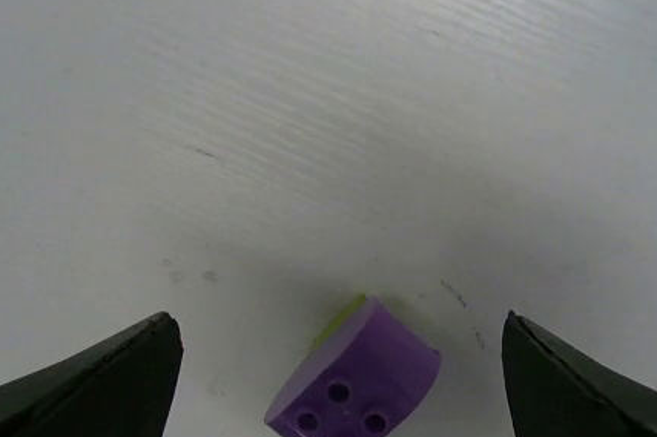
the purple brick at (367, 377) depth value	20 centimeters.
